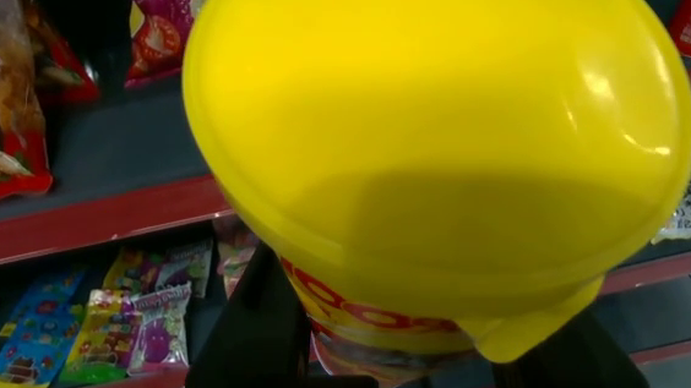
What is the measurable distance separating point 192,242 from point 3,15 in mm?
498

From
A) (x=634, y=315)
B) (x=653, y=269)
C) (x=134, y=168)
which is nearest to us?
(x=134, y=168)

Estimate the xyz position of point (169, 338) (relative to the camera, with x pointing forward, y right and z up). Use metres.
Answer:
(0.670, -0.290, -0.240)

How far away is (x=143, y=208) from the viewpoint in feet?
1.13

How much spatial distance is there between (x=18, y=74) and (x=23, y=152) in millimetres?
86

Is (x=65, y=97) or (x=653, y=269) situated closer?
(x=65, y=97)

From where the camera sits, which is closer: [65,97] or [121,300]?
[65,97]

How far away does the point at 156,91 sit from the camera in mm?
459

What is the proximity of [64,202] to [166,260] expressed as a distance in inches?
18.77

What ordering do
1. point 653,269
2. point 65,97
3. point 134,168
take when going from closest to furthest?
1. point 134,168
2. point 65,97
3. point 653,269

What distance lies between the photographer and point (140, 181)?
350 mm

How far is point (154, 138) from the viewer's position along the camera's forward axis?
15.44 inches

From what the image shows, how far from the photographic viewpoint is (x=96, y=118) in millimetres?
441

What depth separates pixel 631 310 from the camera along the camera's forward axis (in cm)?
96.7

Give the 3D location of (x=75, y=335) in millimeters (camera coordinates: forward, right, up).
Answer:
(726, -481, -254)

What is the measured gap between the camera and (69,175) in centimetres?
37.6

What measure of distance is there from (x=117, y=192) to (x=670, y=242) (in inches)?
32.33

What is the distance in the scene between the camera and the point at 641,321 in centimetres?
94.9

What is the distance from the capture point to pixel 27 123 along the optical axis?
39.1 centimetres

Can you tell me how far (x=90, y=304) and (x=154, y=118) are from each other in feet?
1.68

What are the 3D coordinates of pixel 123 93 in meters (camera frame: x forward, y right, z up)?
(0.468, -0.252, 0.114)

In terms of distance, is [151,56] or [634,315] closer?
[151,56]

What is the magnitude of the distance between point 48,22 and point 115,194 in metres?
0.27
